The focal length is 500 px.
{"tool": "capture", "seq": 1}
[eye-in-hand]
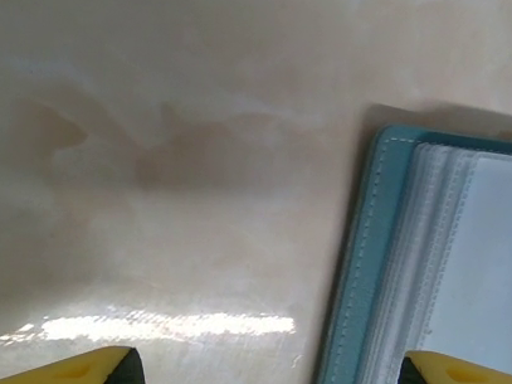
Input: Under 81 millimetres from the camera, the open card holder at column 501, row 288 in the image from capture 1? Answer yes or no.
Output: no
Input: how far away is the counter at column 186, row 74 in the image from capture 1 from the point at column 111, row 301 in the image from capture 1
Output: 54 millimetres
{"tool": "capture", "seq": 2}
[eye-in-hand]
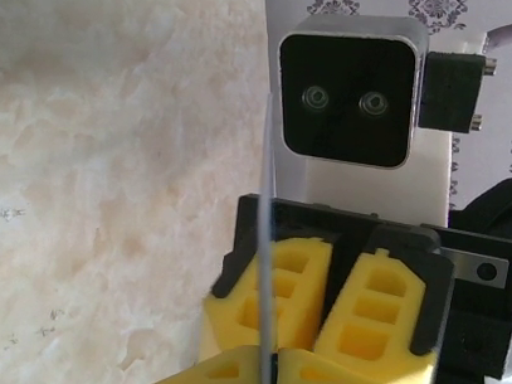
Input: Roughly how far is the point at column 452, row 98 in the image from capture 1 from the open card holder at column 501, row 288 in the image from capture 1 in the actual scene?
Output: 60 millimetres
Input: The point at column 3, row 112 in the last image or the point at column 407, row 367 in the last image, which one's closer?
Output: the point at column 407, row 367 in the last image
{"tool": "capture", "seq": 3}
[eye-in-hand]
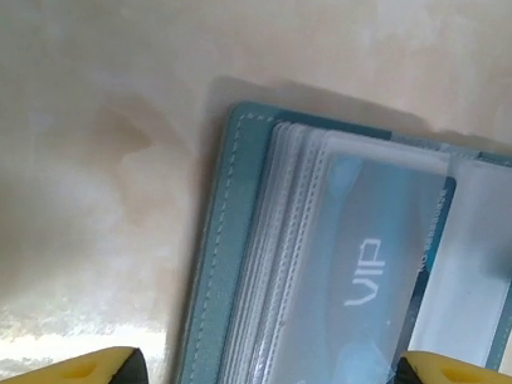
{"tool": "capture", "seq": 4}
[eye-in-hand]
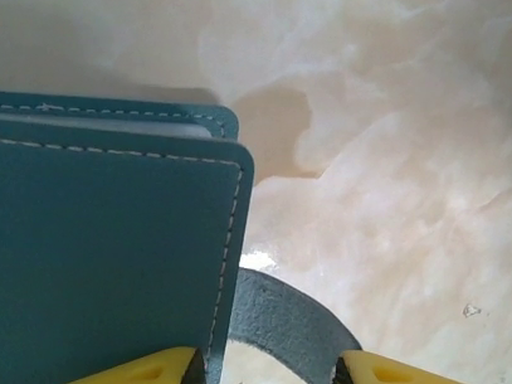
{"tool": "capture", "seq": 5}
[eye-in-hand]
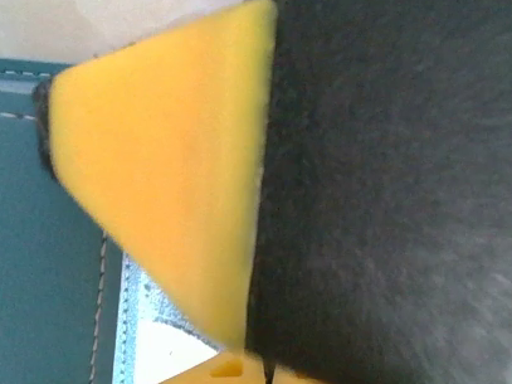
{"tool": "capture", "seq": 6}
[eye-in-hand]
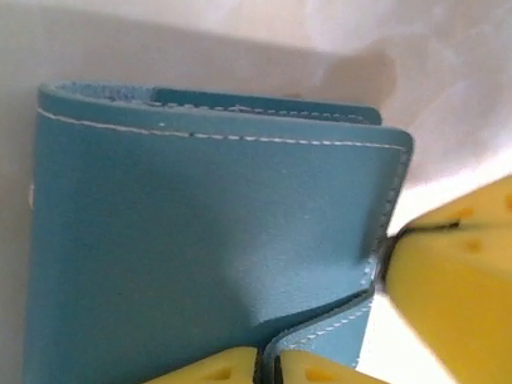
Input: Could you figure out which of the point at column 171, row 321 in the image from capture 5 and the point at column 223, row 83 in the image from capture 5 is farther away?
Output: the point at column 171, row 321 in the image from capture 5
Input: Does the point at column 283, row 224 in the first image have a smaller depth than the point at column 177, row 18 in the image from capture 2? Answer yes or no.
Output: yes
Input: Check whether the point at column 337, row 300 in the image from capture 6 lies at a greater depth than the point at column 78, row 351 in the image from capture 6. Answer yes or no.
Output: yes
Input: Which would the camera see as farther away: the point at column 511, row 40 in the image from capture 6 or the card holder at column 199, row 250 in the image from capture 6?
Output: the point at column 511, row 40 in the image from capture 6
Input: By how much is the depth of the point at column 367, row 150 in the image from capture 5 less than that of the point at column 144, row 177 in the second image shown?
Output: 331 millimetres
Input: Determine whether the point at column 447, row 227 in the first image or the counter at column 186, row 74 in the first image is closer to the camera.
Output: the counter at column 186, row 74 in the first image
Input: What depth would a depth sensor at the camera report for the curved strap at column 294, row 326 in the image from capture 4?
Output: 127 millimetres
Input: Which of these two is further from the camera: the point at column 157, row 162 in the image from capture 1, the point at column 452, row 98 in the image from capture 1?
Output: the point at column 452, row 98 in the image from capture 1
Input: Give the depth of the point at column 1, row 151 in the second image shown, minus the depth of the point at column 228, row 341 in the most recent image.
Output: 166 millimetres
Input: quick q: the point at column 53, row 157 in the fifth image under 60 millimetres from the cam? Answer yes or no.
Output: no
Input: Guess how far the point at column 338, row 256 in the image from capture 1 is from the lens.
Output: 138 millimetres
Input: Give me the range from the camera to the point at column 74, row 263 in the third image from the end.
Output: 83 millimetres
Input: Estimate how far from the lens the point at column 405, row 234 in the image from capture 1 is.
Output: 136 millimetres
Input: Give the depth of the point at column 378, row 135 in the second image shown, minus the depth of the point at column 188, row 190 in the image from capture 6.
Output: 79 millimetres
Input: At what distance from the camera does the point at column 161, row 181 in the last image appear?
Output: 71 millimetres
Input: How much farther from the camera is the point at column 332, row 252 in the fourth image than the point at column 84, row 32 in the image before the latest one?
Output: 46 millimetres
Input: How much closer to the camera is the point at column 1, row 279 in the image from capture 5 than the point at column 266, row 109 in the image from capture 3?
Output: 24 millimetres
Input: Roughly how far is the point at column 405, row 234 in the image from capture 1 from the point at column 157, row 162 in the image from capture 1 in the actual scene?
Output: 71 millimetres
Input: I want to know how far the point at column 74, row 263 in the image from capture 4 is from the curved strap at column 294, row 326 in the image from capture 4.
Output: 64 millimetres
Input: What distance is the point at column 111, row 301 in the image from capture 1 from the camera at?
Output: 113 millimetres
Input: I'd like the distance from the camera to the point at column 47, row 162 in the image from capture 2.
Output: 285 millimetres
